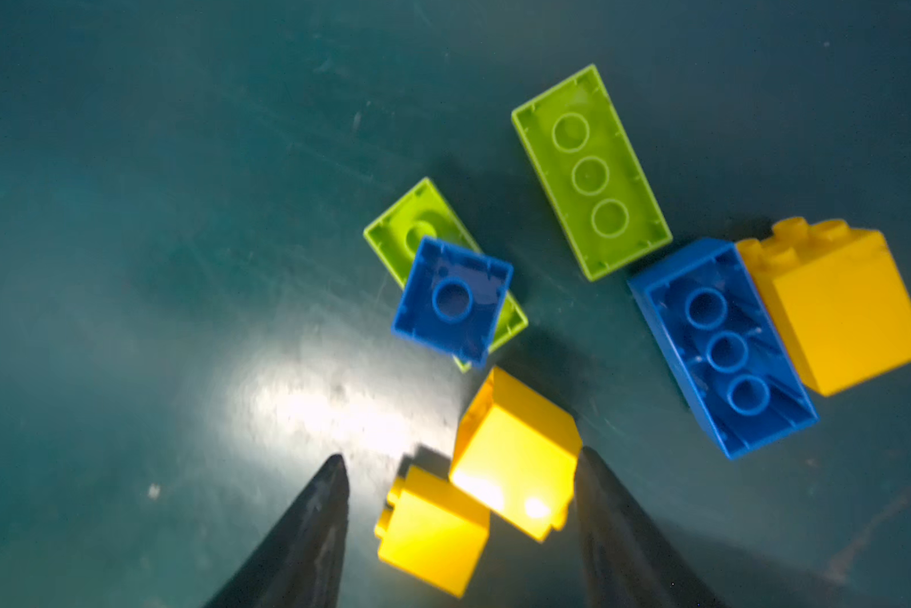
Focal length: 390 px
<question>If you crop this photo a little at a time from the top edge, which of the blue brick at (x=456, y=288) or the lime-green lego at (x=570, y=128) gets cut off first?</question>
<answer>The lime-green lego.</answer>
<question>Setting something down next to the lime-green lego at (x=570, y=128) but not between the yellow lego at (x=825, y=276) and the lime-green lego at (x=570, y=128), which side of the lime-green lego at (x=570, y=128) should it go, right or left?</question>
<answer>Left.</answer>
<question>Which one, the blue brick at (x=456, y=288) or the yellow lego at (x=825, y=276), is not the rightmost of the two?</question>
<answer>The blue brick.</answer>
